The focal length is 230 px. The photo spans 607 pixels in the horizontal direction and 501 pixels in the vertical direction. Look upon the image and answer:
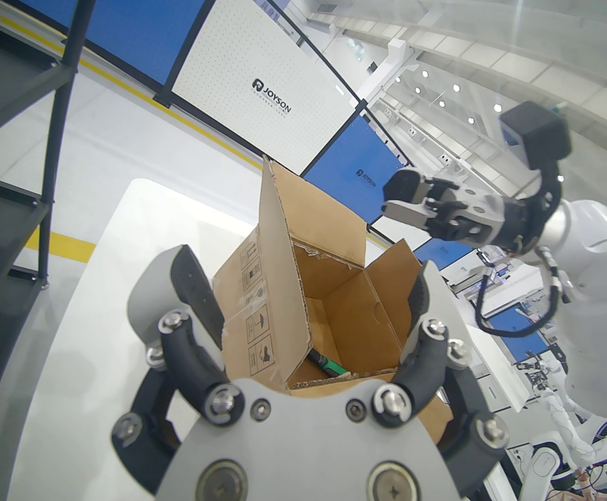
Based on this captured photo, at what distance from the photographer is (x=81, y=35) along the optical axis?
1.062 feet

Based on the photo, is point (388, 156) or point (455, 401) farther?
point (388, 156)

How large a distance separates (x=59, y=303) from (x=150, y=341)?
3.350 ft

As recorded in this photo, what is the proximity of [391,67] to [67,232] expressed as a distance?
6.919m

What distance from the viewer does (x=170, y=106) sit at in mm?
2034

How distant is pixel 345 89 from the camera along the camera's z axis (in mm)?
2099

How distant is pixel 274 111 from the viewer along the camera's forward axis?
2.141 meters

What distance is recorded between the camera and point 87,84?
1.484m

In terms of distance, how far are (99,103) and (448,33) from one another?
668.3 centimetres

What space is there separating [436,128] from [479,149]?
1.258m

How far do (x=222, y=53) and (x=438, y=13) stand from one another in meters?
5.526

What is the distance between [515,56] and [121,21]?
6211 mm

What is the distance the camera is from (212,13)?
1.599 meters

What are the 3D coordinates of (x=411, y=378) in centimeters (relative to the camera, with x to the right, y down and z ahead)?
(2.9, 3.7, 6.4)

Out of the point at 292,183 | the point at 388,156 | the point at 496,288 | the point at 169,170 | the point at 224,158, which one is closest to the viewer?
the point at 292,183

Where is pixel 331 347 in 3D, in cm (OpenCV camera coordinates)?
(5.3, 22.9, 53.1)

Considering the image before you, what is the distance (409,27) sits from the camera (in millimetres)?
5192

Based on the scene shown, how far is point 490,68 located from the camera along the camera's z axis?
13.553 ft

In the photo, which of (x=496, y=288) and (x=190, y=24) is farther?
(x=496, y=288)

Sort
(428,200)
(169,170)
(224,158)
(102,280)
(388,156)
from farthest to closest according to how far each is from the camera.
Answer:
(388,156)
(224,158)
(169,170)
(102,280)
(428,200)

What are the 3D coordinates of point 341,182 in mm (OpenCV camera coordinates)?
(404, -868, 2875)

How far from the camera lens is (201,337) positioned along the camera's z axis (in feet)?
0.256

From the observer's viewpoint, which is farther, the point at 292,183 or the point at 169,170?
the point at 169,170
